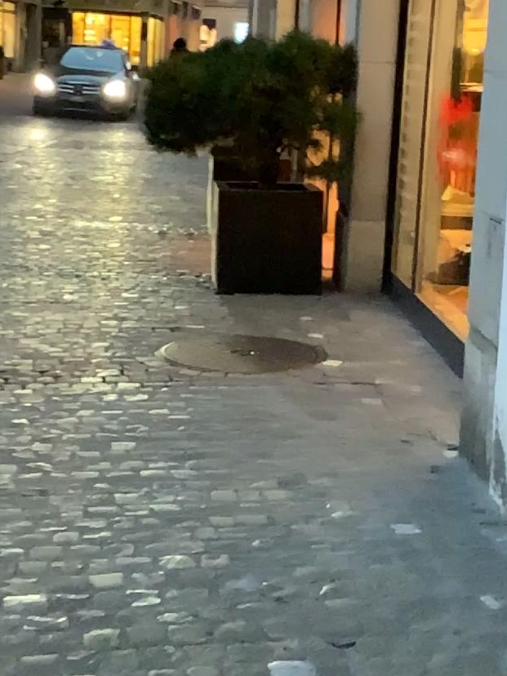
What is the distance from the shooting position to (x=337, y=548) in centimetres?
352

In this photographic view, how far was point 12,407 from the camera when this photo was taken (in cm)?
475

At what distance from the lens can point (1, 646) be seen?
2.87m

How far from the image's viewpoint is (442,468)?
423 cm

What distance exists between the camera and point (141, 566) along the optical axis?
3.34 meters
